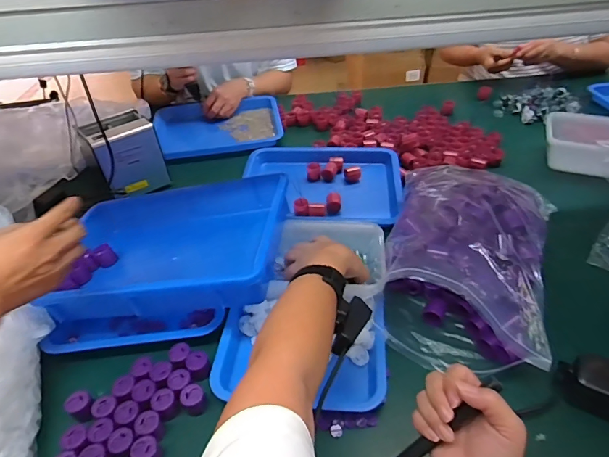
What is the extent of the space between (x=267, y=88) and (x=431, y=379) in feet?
3.680

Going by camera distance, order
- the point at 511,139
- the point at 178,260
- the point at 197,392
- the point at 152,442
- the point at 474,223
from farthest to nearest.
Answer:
the point at 511,139
the point at 178,260
the point at 474,223
the point at 197,392
the point at 152,442

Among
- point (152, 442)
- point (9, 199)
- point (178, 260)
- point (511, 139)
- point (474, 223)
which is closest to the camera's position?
point (152, 442)

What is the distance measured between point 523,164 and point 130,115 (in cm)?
93.0

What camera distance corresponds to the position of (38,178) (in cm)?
86.6

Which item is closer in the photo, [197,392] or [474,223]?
[197,392]

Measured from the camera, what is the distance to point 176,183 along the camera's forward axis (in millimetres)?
919

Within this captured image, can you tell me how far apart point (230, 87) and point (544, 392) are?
3.331ft

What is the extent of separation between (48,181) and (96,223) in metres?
0.229

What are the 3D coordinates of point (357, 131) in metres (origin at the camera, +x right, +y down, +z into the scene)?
(0.134, -0.246, 1.036)

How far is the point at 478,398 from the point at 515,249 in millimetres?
289

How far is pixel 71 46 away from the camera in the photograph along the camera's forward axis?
0.458m

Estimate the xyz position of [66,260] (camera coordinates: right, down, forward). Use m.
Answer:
(-0.262, 0.035, 0.449)

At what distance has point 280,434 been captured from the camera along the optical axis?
26.2 centimetres

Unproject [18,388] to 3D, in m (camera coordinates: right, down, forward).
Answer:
(-0.349, 0.195, 0.497)

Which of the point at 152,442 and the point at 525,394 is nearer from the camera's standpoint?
the point at 152,442

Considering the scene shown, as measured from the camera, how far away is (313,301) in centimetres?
39.6

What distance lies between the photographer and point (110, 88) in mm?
1231

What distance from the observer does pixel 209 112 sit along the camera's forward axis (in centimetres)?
113.8

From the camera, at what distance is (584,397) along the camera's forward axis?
0.490 m

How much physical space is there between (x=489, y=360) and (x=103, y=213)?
67.1 cm

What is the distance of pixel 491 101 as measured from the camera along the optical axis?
1.186 meters

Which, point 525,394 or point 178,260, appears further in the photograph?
point 178,260
